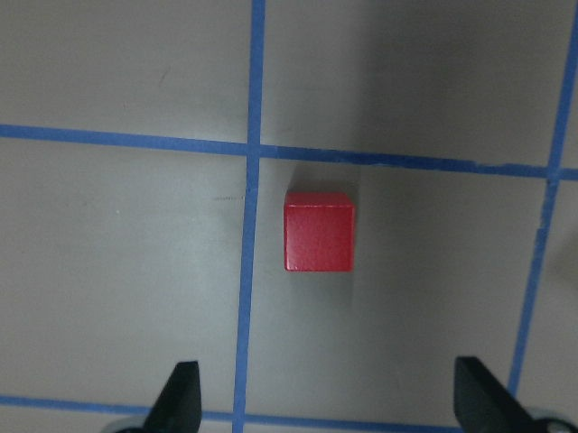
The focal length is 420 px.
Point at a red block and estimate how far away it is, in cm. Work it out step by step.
Position in the image: (318, 218)
Edge pixels: (284, 231), (353, 231)
Size in pixels = 353 - 284 = 69 px
Real size ≈ 4.3 cm
Distance = focal length * real size / size in pixels = 420 * 4.3 / 69 = 26.2 cm
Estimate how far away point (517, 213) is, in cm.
28.2
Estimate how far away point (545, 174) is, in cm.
27.8
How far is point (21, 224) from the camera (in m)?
0.280
